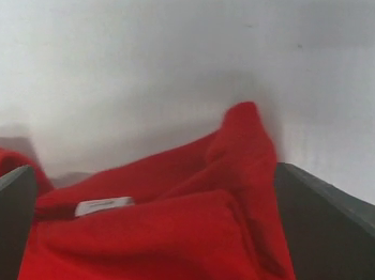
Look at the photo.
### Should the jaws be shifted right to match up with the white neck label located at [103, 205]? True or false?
False.

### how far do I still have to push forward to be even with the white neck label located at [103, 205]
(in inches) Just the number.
0.6

